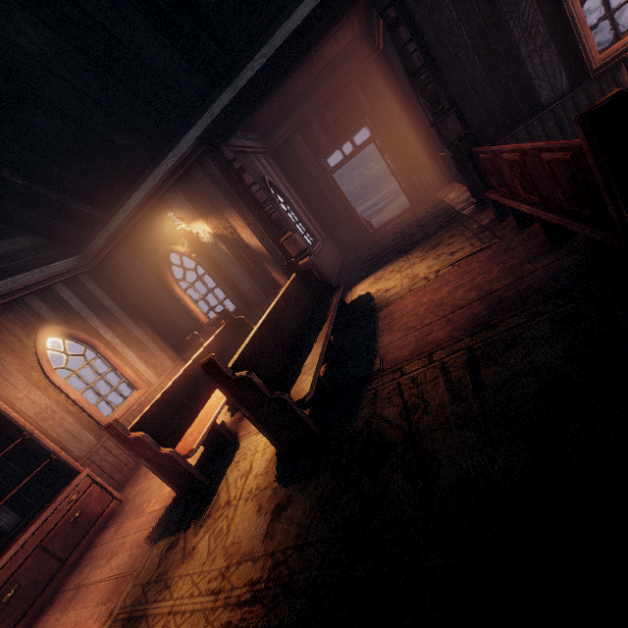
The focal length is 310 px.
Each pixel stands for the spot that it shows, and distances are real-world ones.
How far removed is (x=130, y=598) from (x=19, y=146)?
6.70 meters

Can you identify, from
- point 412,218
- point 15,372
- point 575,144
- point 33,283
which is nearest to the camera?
point 575,144

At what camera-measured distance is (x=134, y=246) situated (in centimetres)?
694

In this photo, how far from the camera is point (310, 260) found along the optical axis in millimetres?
6355

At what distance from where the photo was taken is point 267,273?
6.63 meters

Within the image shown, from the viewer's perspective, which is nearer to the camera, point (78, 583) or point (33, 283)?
point (78, 583)

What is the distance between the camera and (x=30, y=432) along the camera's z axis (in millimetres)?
4629

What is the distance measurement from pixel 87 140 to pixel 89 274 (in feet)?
9.88

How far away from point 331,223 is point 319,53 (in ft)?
13.6

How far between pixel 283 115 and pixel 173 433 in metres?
8.56

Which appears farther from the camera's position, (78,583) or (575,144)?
(78,583)

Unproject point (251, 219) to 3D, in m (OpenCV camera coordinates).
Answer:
(-1.23, -1.86, 6.18)

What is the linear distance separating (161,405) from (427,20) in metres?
6.45

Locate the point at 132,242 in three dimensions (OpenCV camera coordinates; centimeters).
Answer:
(-398, -156, 690)

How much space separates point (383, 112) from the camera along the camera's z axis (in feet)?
27.4

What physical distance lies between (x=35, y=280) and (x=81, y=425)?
2993 mm

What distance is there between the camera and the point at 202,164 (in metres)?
5.89

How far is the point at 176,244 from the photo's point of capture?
22.1ft

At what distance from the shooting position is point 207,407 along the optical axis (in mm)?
4449

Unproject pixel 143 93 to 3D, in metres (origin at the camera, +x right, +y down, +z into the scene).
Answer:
(-2.77, -3.58, 5.11)

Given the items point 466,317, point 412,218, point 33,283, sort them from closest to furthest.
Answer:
point 466,317 < point 33,283 < point 412,218

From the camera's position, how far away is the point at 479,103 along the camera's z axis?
4.75 m

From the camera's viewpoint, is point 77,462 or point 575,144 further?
point 77,462
